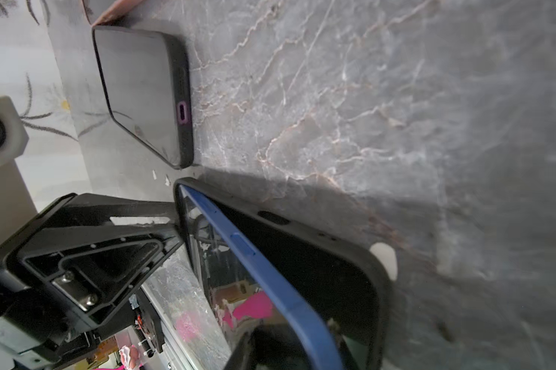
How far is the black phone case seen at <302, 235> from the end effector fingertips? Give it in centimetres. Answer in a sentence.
The distance from the fingertips to the black phone case seen at <302, 235> is 3.9cm.
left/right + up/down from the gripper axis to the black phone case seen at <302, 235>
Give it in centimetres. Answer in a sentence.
To line the gripper up with the black phone case seen at <302, 235> in its own frame, it should move 0.6cm right and 3.4cm up.
